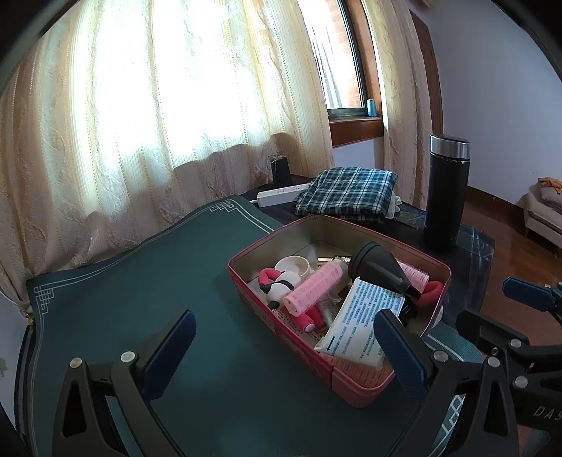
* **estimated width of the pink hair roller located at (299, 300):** 2cm.
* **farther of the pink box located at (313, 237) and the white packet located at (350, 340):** The pink box.
